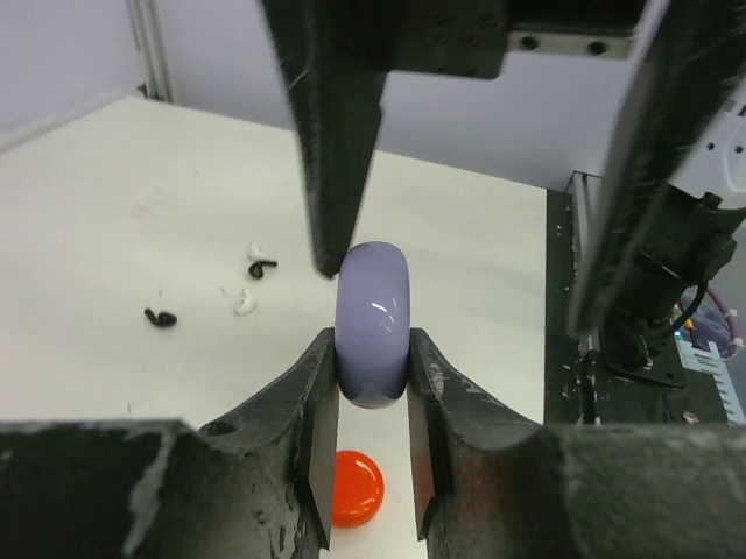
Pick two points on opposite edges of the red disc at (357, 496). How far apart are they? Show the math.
Real size ≈ 4.4 cm
Opposite edges: (356, 525), (361, 453)
Size in pixels = sqrt((361 - 356)^2 + (525 - 453)^2) = 72 px
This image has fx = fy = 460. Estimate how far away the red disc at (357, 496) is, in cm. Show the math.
Distance from the camera = focal length * real size / size in pixels = 460 * 4.4 / 72 = 28.1 cm
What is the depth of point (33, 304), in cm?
39.9
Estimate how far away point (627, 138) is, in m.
0.099
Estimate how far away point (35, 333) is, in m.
0.377
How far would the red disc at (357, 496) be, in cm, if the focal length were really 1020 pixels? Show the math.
Distance from the camera = focal length * real size / size in pixels = 1020 * 4.4 / 72 = 62.3 cm
